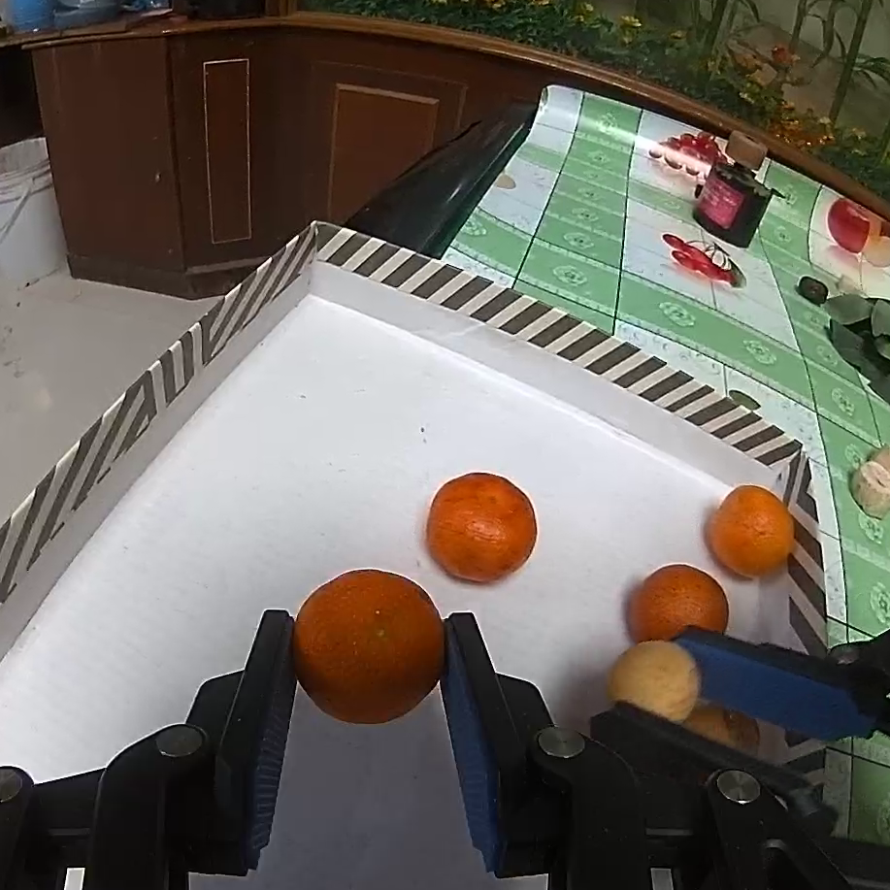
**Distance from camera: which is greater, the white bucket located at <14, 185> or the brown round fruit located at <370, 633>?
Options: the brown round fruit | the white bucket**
the white bucket

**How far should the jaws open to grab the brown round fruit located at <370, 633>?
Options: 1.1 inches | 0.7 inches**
1.1 inches

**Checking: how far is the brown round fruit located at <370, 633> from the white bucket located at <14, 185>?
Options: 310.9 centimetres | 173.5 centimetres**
173.5 centimetres

